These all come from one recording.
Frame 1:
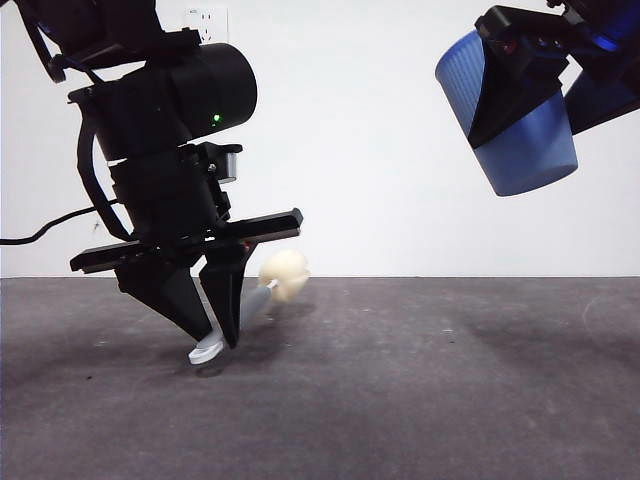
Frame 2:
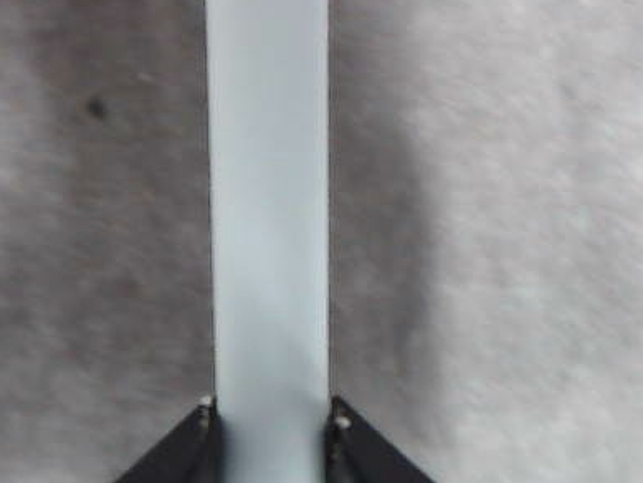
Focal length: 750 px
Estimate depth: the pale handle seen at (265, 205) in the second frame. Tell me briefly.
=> Around 0.111 m.
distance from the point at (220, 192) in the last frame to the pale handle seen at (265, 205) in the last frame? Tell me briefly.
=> 0.007 m or so.
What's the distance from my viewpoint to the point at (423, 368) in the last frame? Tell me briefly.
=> About 0.157 m.
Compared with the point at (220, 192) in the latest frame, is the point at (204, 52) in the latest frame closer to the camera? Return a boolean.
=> false
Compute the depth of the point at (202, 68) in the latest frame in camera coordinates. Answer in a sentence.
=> The camera is 0.151 m from the point at (202, 68) in the latest frame.
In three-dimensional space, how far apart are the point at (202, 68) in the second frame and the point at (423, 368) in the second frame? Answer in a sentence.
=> I'd say 0.076 m.
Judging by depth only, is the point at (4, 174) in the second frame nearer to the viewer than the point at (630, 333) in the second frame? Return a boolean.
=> true
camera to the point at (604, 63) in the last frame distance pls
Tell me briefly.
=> About 0.173 m.
